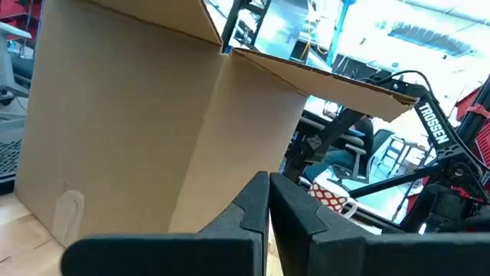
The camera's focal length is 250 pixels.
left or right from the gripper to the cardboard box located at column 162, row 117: left
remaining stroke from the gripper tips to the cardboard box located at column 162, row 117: 13 centimeters
